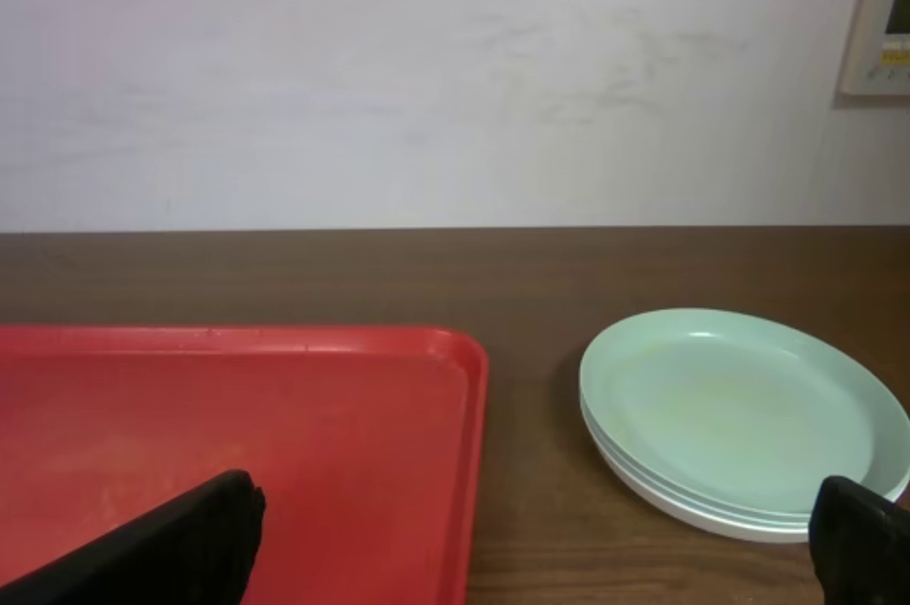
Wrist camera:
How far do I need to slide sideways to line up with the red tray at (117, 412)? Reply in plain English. Lining my fingers up with the red tray at (117, 412) takes a sideways move of 26.2 centimetres left.
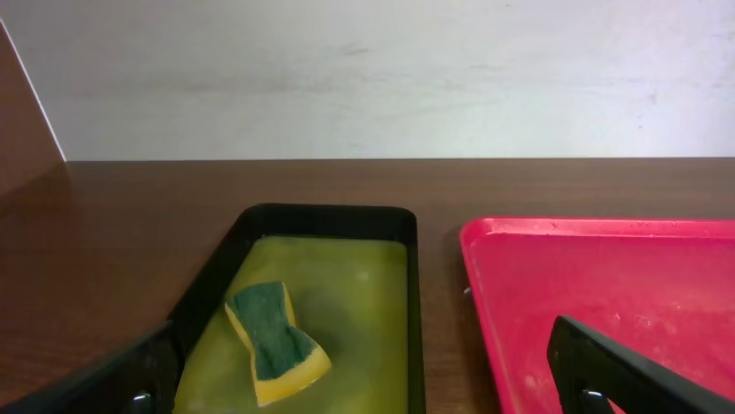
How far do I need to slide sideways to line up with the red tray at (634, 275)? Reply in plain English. Lining my fingers up with the red tray at (634, 275) takes a sideways move of 26.0 centimetres right.
